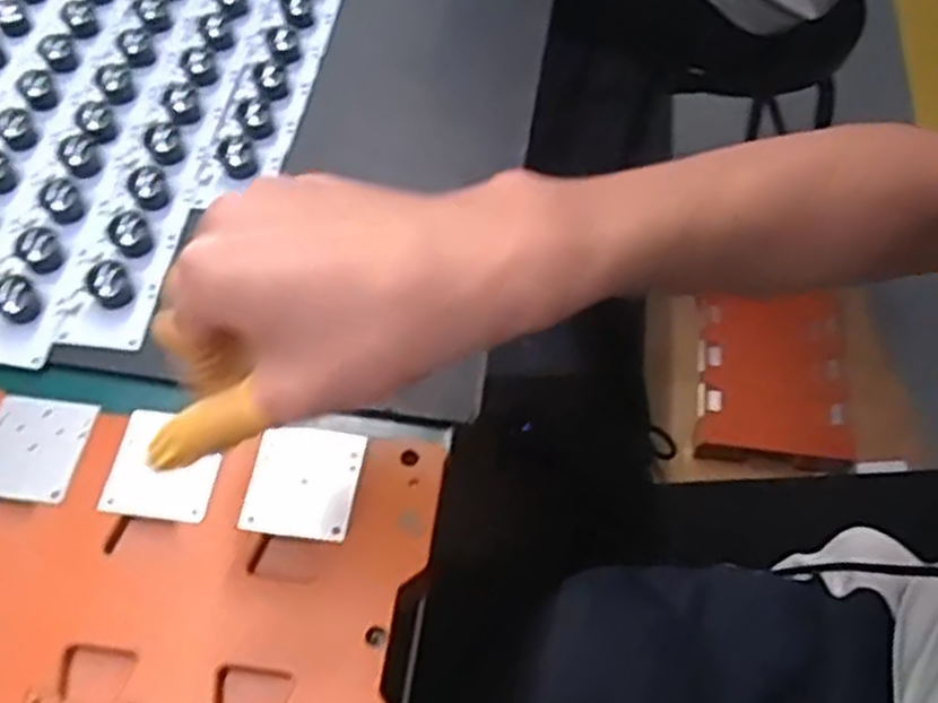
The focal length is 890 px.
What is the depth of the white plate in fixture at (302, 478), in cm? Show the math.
Edges: (316, 428), (293, 538)
True size ≈ 4.7 cm
Size in pixels = sqrt((316 - 293)^2 + (538 - 428)^2) = 112 px
Depth = focal length * true size / size in pixels = 890 * 4.7 / 112 = 37.3 cm
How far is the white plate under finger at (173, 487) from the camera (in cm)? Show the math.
Edges: (170, 413), (139, 518)
True size ≈ 4.6 cm
Size in pixels = sqrt((170 - 139)^2 + (518 - 413)^2) = 109 px
Depth = focal length * true size / size in pixels = 890 * 4.6 / 109 = 37.6 cm
